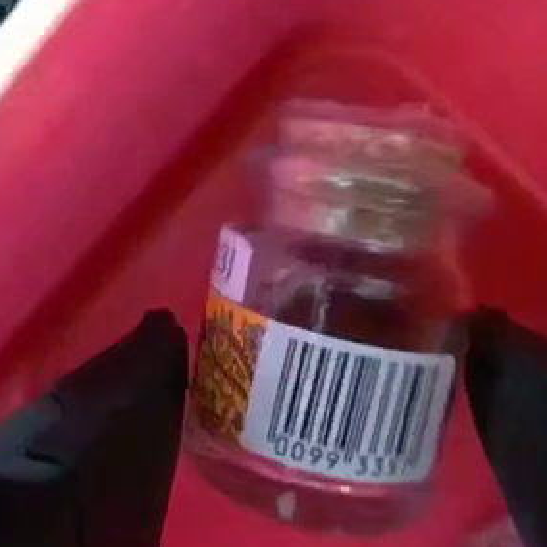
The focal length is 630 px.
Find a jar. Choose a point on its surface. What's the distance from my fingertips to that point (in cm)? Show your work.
Where the fingertips would meet: at (323, 343), depth: about 11.0 cm
Jar: at (326, 384), depth: about 8.6 cm
Ahead = object depth - fingertip depth = 8.6 - 11.0 = -2.4 cm
Right of the fingertips: about -0.2 cm
Down from the fingertips: about 0.2 cm
Distance = sqrt(ahead^2 + right^2 + down^2) = sqrt((-2.4)^2 + (-0.2)^2 + 0.2^2) = 2.4 cm
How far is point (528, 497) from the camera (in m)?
0.083
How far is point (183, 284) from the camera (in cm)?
12.3
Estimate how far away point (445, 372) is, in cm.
9.2
